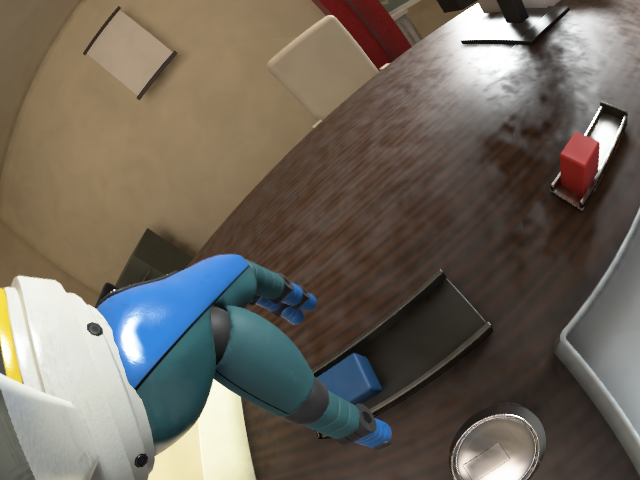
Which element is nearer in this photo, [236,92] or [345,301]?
[345,301]

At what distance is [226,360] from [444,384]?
23.3 cm

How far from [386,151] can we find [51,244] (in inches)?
139.91

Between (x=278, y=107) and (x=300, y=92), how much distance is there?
979 millimetres

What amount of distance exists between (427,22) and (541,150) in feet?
9.140

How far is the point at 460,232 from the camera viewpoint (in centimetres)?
29.3

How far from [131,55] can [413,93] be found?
216.7 cm

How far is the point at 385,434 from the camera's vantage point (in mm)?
103

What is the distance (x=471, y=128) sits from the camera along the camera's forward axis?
0.367 meters

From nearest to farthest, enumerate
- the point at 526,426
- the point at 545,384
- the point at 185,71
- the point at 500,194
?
the point at 526,426 → the point at 545,384 → the point at 500,194 → the point at 185,71

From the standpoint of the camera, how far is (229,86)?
71.60 inches

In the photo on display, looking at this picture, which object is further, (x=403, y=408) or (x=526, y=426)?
(x=403, y=408)

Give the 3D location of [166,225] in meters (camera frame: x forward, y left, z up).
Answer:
(2.290, 1.546, 0.146)

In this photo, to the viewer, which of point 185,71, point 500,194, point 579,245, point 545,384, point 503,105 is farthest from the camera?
point 185,71

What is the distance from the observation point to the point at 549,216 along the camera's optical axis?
21.4cm

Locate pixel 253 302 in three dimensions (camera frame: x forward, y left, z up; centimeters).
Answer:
(18.3, 4.9, -4.6)

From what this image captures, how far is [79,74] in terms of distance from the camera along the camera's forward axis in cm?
122.1

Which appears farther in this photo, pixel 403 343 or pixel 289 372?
pixel 403 343

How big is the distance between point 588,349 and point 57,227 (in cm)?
357.9

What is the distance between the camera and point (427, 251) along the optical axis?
12.35 inches

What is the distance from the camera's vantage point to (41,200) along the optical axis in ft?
5.216

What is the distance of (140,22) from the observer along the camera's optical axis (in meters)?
1.220

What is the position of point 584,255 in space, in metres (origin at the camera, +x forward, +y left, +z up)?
(0.165, -0.271, -0.016)
